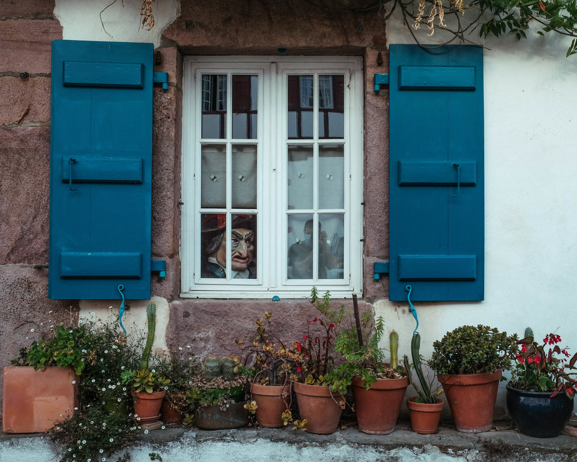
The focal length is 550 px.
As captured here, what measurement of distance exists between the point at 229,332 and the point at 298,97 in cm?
165

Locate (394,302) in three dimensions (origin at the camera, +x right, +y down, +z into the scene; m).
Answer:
(0.68, 0.46, 3.53)

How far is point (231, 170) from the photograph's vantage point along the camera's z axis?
148 inches

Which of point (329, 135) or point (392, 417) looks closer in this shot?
point (392, 417)

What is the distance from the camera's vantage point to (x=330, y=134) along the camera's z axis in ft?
12.3

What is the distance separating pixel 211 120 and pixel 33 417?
215 cm

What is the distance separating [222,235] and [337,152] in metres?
0.97

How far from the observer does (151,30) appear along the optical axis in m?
3.61

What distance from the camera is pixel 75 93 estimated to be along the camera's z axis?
3.49 m

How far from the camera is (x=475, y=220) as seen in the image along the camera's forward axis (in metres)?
3.50

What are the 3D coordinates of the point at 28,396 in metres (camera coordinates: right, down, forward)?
(-1.50, 0.96, 3.17)

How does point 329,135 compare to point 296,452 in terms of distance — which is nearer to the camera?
point 296,452

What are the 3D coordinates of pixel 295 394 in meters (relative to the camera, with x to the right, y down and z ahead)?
(0.04, 1.03, 3.46)

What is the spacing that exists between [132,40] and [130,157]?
79 cm

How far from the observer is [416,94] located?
354cm

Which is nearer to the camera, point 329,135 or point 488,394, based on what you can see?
point 488,394

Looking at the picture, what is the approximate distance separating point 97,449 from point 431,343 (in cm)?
208

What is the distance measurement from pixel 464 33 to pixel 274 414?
8.81 feet

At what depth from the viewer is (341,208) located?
147 inches

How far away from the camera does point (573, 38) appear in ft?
11.7

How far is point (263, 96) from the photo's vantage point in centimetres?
375
